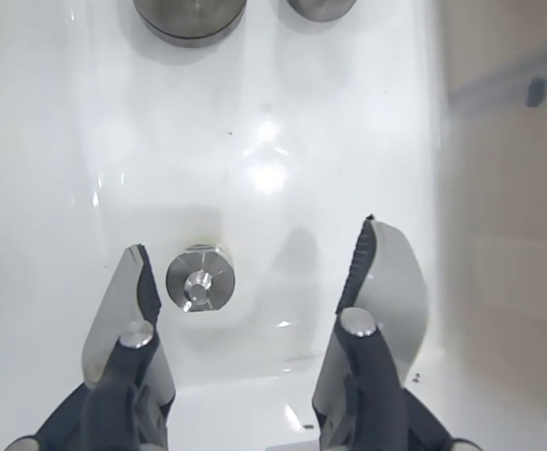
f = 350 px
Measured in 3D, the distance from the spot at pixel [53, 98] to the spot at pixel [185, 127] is 6cm.
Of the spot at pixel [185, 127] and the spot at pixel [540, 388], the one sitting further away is the spot at pixel [185, 127].
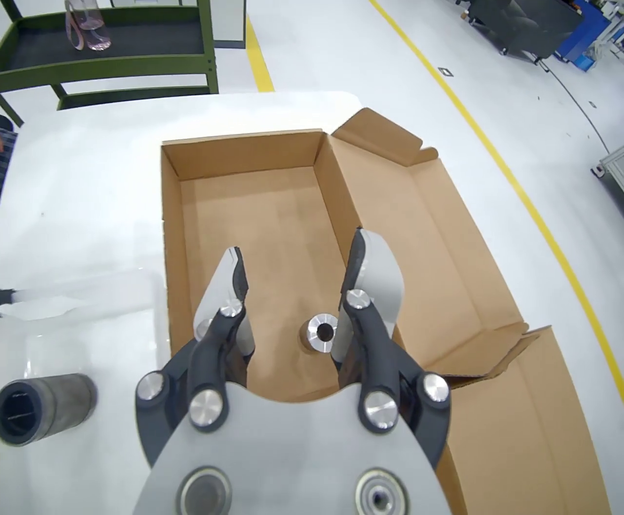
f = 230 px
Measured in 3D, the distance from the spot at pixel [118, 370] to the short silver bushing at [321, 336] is 22cm.
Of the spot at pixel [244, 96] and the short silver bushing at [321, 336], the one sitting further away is the spot at pixel [244, 96].
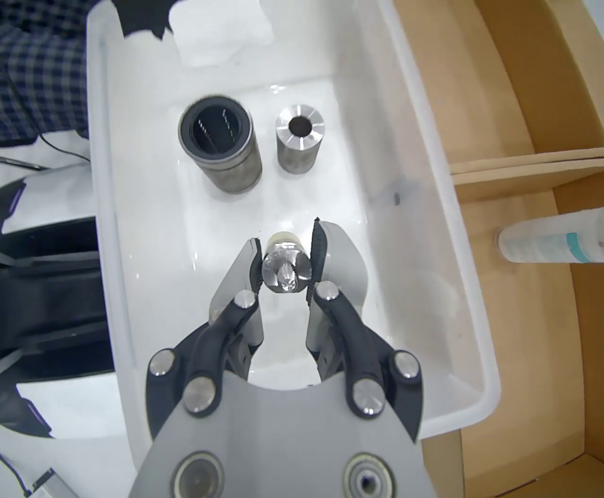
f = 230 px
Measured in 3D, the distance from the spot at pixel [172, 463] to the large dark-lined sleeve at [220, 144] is 19cm.
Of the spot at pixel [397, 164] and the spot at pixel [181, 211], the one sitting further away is the spot at pixel [181, 211].
